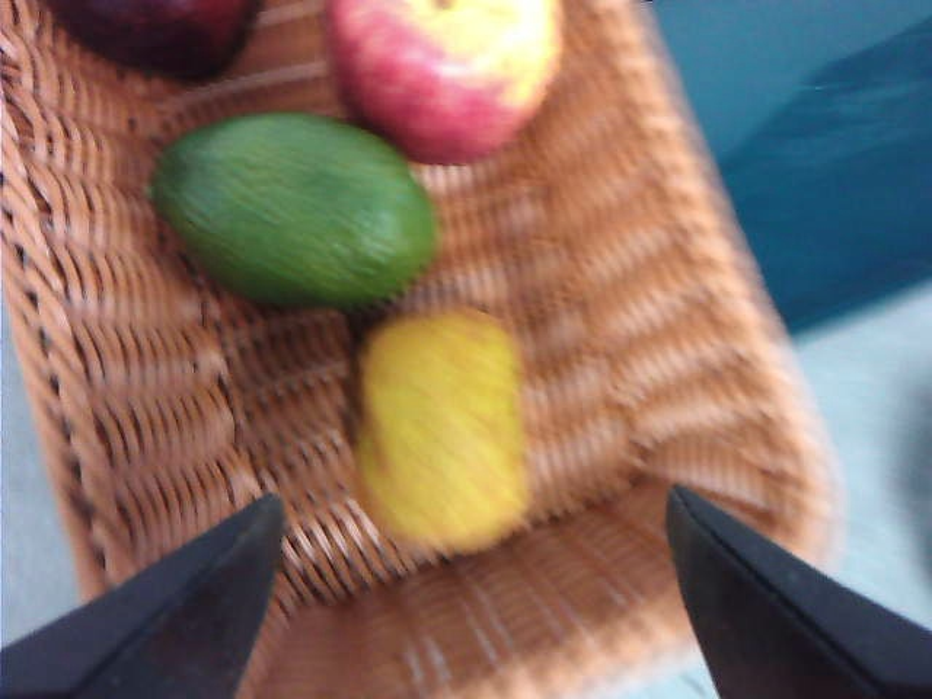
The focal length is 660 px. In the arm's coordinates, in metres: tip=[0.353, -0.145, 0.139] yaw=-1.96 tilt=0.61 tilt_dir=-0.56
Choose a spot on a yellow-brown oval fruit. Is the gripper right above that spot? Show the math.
Yellow-brown oval fruit: at (440, 428)
Where the gripper would land: (455, 511)
Error right in the picture ≈ -0.005 m
Error up in the picture ≈ 0.023 m
Picture right, in the arm's axes = (cos(yaw), sin(yaw)) = (cos(-1.96), sin(-1.96)) = (-0.379, -0.925)
Picture up, in the arm's axes = (-sin(yaw), cos(yaw)) = (0.925, -0.379)
Move = error right × picture right + error up × picture up = -0.005 × (-0.379, -0.925) + 0.023 × (0.925, -0.379) = (0.023, -0.004) m
Target = tip + move = (0.353, -0.145) + (0.023, -0.004) = (0.376, -0.149) m
Distance to move = √(0.023² + (-0.004)²) = 0.023 m
Lined up (within 0.02 m)? 0.023 ≥ 0.02, so no
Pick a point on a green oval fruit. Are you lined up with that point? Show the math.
Green oval fruit: at (294, 208)
Where the gripper would land: (455, 511)
Error right in the picture ≈ -0.046 m
Error up in the picture ≈ 0.083 m
Picture right, in the arm's axes = (cos(yaw), sin(yaw)) = (cos(-1.96), sin(-1.96)) = (-0.379, -0.925)
Picture up, in the arm's axes = (-sin(yaw), cos(yaw)) = (0.925, -0.379)
Move = error right × picture right + error up × picture up = -0.046 × (-0.379, -0.925) + 0.083 × (0.925, -0.379) = (0.094, 0.011) m
Target = tip + move = (0.353, -0.145) + (0.094, 0.011) = (0.447, -0.134) m
Distance to move = √(0.094² + 0.011²) = 0.095 m
Lined up (within 0.02 m)? 0.095 ≥ 0.02, so no
